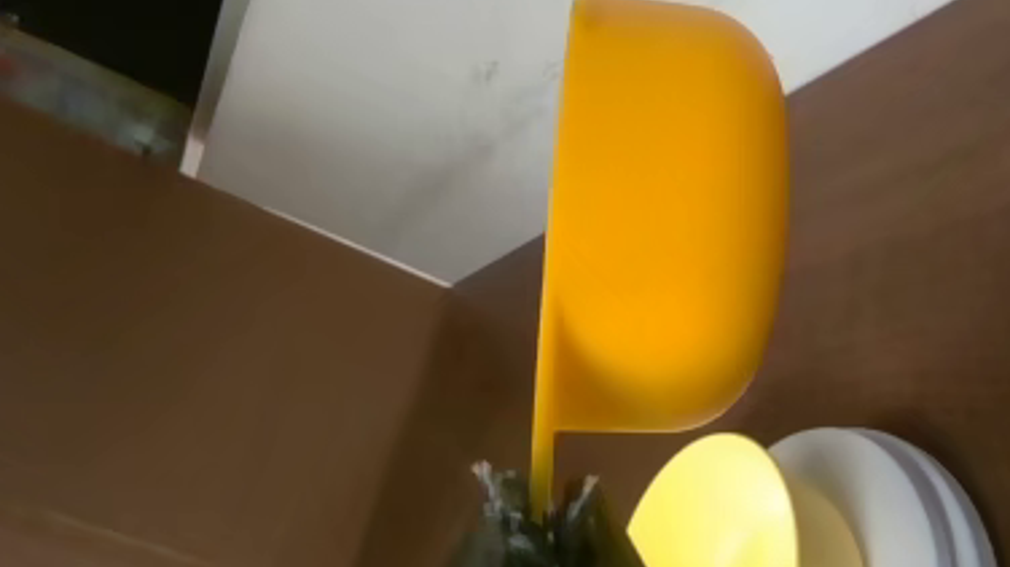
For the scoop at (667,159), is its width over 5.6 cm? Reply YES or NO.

NO

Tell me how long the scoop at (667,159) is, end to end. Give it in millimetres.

The maximum extent of the scoop at (667,159) is roughly 55 mm.

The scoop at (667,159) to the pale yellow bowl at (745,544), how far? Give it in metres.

The straight-line distance between the scoop at (667,159) and the pale yellow bowl at (745,544) is 0.330 m.

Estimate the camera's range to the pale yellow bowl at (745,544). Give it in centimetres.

The z-distance from the camera to the pale yellow bowl at (745,544) is 38.5 cm.

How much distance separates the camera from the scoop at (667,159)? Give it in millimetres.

The scoop at (667,159) has a depth from the camera of 103 mm.

